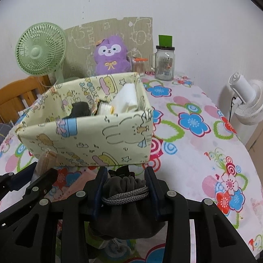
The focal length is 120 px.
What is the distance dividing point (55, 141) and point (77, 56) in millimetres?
547

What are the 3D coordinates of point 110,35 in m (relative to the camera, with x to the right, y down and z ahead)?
(-0.084, -0.435, 0.435)

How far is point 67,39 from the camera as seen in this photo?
16.36 inches

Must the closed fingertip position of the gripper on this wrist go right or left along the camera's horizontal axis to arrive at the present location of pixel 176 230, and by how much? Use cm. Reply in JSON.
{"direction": "right", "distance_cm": 2.8}

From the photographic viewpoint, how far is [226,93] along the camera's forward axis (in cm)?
60.4

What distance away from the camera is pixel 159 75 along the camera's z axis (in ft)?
1.46

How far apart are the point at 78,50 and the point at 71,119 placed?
54.6 cm

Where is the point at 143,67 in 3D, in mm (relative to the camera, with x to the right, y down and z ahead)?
(54, -277, 481)

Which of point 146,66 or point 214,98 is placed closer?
point 146,66

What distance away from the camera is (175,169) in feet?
0.60

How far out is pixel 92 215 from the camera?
5.9 cm

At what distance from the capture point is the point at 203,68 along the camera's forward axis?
1.726ft

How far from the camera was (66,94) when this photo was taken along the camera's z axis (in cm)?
24.5

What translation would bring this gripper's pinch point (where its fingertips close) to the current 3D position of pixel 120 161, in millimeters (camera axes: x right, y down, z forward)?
(-11, 0, 50)

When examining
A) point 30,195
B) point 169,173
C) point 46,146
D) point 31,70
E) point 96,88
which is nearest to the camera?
point 30,195

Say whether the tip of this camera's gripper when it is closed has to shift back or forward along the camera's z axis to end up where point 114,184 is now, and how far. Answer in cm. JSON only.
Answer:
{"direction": "back", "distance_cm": 3.9}

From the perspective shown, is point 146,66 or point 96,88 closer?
point 96,88

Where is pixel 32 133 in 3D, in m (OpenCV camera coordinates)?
(-0.126, 0.001, 0.123)

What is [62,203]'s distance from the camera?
0.210 feet

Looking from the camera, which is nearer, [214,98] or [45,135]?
[45,135]

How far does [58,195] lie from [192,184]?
0.690ft

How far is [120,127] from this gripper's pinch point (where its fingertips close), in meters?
0.05

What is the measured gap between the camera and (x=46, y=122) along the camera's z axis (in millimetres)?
201

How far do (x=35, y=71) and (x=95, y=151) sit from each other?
0.42 metres

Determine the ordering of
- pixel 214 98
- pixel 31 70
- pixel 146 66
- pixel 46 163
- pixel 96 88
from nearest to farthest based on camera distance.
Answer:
1. pixel 46 163
2. pixel 96 88
3. pixel 31 70
4. pixel 146 66
5. pixel 214 98

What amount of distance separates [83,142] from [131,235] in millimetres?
114

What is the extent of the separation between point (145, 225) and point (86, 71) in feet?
2.14
